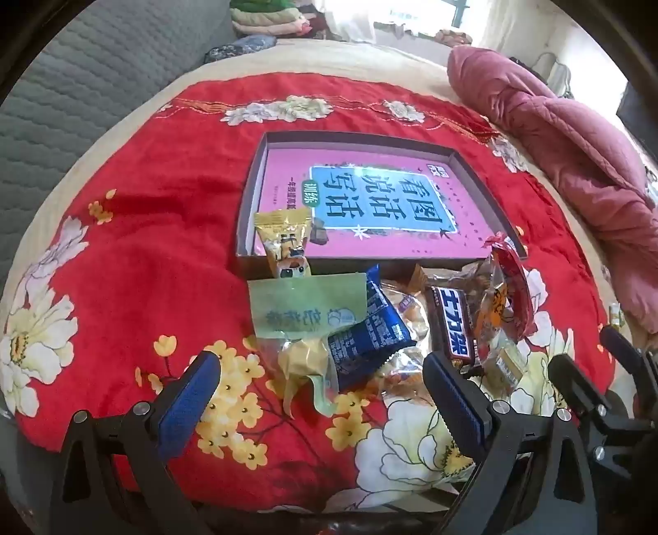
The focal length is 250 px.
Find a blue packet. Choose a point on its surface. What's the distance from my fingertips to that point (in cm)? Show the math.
Where the fingertips would meet: pixel (323, 348), depth ~ 13.1 cm
Blue packet: pixel (360, 350), depth ~ 15.2 cm
Forward = object depth - fingertip depth = 15.2 - 13.1 = 2.1 cm
Right of the fingertips ~ 2.3 cm
Down from the fingertips ~ 0.7 cm
Total distance = sqrt(forward**2 + right**2 + down**2) = sqrt(2.1**2 + 2.3**2 + 0.7**2) = 3.2 cm
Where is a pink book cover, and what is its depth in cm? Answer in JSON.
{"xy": [375, 205], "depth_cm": 27.1}
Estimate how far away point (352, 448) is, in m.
0.14
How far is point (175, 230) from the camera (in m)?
0.23
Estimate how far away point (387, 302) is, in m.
0.16
